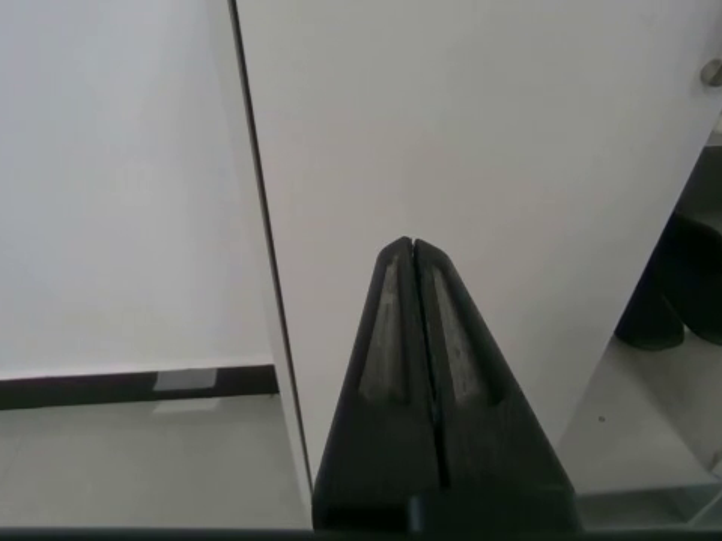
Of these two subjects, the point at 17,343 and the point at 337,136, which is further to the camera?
the point at 17,343

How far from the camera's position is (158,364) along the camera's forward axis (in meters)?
0.722

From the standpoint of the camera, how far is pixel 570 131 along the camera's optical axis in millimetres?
252

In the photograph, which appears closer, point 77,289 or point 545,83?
point 545,83

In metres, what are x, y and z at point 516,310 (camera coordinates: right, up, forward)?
(0.108, -0.028, 0.338)

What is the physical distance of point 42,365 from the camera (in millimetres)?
710

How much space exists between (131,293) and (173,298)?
0.051 meters

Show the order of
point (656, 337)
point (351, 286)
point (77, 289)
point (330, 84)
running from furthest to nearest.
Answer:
1. point (77, 289)
2. point (656, 337)
3. point (351, 286)
4. point (330, 84)

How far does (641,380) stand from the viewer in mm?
637

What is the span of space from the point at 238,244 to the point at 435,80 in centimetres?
40.4

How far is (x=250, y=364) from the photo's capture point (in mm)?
733

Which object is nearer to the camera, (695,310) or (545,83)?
(545,83)

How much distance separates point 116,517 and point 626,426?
64.9 cm

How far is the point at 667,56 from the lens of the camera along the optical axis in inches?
9.05

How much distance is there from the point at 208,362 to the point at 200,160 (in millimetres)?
333

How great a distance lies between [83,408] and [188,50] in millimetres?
576

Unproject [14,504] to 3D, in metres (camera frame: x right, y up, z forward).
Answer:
(-0.454, -0.307, 0.646)

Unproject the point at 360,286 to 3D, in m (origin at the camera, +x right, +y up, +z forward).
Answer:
(0.000, -0.010, 0.313)

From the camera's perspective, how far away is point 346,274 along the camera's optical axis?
0.305 metres

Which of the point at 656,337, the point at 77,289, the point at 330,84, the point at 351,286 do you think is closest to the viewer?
the point at 330,84

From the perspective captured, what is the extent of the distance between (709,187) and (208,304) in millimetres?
626

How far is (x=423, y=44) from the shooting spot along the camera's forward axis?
22.0 cm

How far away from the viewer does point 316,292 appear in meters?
0.314
